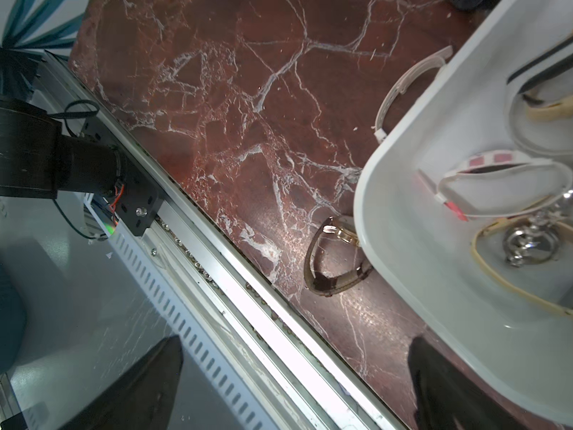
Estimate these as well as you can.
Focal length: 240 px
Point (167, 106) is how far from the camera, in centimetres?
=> The distance between the lens and point (167, 106) is 31.5cm.
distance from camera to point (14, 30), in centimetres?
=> The range from the camera to point (14, 30) is 40.8cm.
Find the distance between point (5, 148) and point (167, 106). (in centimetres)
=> In the real scene, point (5, 148) and point (167, 106) are separated by 15.6cm, point to point.
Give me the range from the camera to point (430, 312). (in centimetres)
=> From the viewpoint of this photo, point (430, 312) is 13.5cm away.
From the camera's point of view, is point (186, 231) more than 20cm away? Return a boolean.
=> True
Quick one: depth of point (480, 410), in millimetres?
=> Seen from the camera, point (480, 410) lies at a depth of 61mm.
